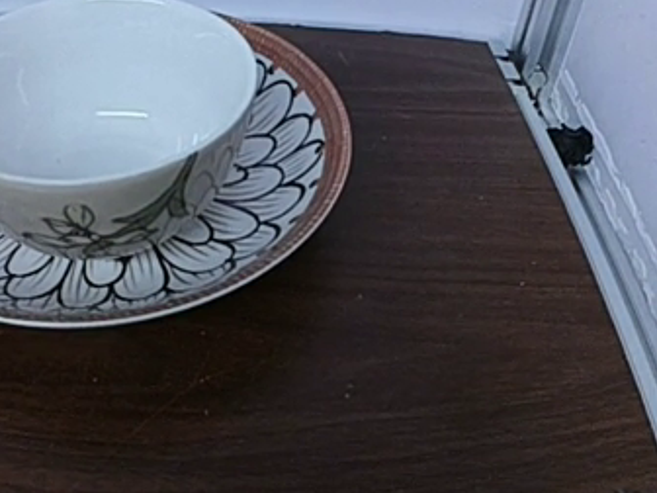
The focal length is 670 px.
i need the depth for the point at [626, 429]
I need it in cm. Digits only.
Answer: 22.3
What's the camera depth reading for the point at [525, 53] in cm? Digits only.
Answer: 43.9
Estimate the real-world distance between the point at [626, 429] and the point at [388, 14]. I need it in cm. Digits only.
Answer: 31.3
Tell me how far into the scene the point at [388, 14] sits, measured from the camera. I need it in cm. Digits only.
Answer: 42.9
How far into the scene is the point at [585, 24], counting from the camera in cm? Digits only.
Answer: 40.1
What's the distance from my viewpoint to the point at [28, 345] in cm? Digits only.
Answer: 21.7
